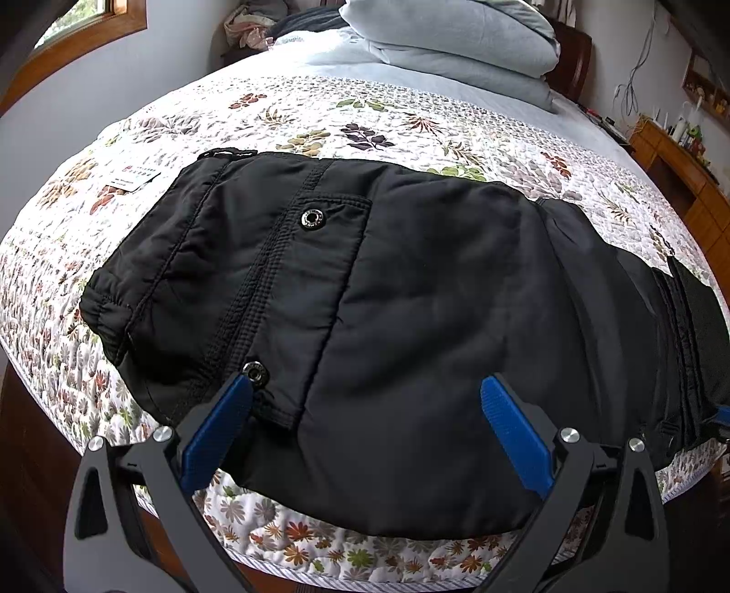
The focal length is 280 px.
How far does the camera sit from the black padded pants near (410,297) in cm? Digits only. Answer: 14.5
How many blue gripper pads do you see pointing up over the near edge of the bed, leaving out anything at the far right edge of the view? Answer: There are two blue gripper pads.
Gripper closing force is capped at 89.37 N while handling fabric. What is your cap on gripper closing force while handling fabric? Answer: The gripper closing force is capped at 89.37 N.
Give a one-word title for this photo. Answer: Laundry
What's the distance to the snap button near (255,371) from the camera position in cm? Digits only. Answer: 12.1
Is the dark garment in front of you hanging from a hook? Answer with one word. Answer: No
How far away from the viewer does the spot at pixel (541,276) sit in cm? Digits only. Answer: 16.1
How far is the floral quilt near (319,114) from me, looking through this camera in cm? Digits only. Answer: 40.9
